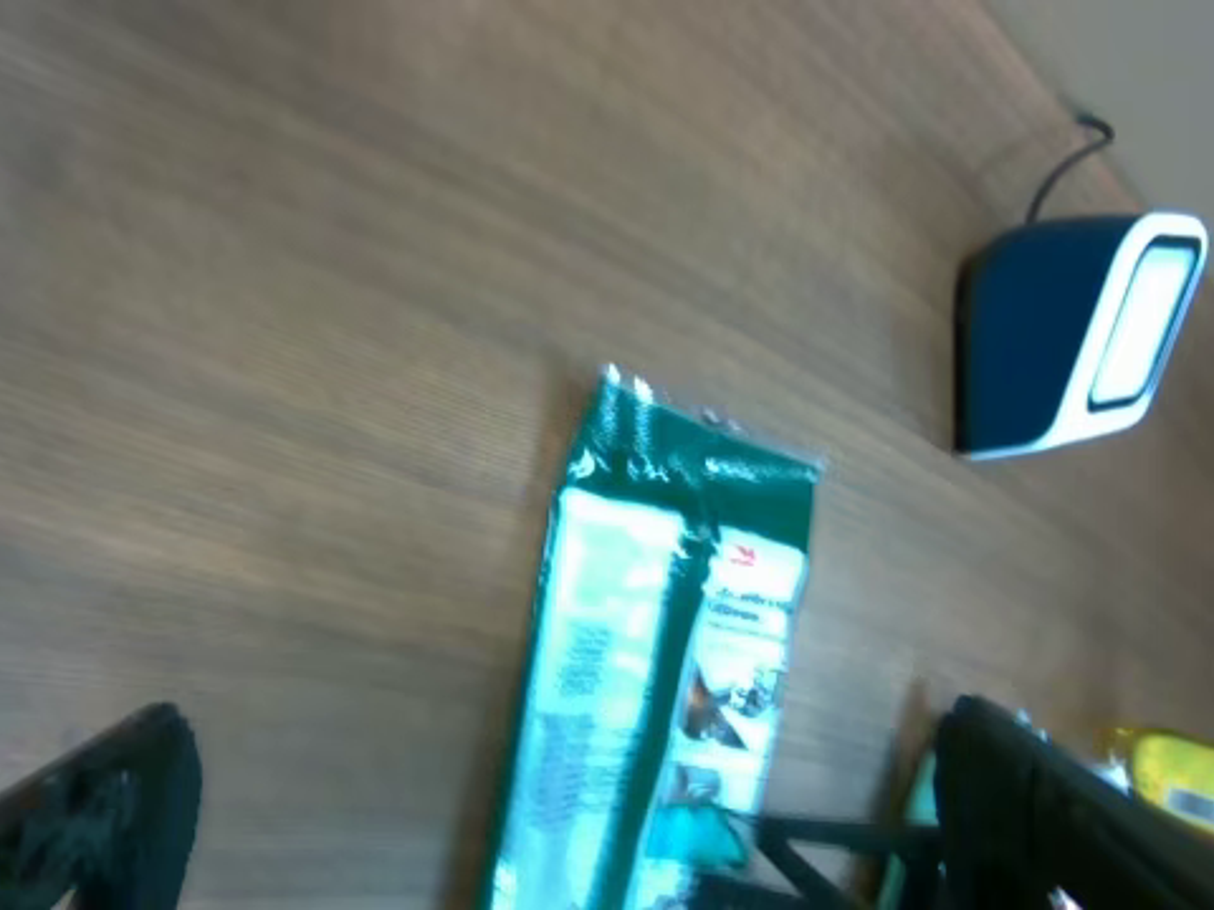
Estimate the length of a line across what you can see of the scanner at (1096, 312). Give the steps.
Real size ≈ 10.7 cm
Edge pixels: (965, 262), (1175, 343)
Size in pixels = √((1175 - 965)² + (343 - 262)²) = 225 px
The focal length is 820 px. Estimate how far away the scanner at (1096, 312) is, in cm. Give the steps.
Distance from the camera = focal length · real size / size in pixels = 820 · 10.7 / 225 = 39.0 cm
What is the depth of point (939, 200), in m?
0.413
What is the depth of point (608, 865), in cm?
29.8
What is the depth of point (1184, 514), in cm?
60.5
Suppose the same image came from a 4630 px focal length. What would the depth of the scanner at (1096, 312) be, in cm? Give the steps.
Distance from the camera = focal length · real size / size in pixels = 4630 · 10.7 / 225 = 220.2 cm
